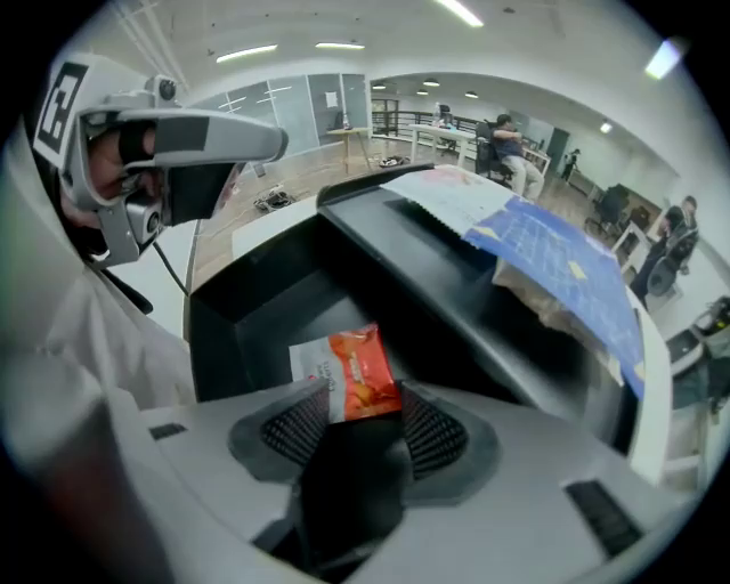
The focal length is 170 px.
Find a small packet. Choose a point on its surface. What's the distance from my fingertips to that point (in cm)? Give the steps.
Where the fingertips would meet: at (356, 376), depth ≈ 10.7 cm
Small packet: at (356, 387), depth ≈ 9.8 cm
Ahead = object depth − fingertip depth = 9.8 − 10.7 = -0.9 cm
Right of the fingertips ≈ 0.1 cm
Down from the fingertips ≈ 0.3 cm
Straight-line distance = √(ahead² + right² + down²) = √((-0.9)² + 0.1² + 0.3²) = 1.0 cm
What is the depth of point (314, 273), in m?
0.162
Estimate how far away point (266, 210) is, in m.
1.916
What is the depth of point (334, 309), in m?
0.138
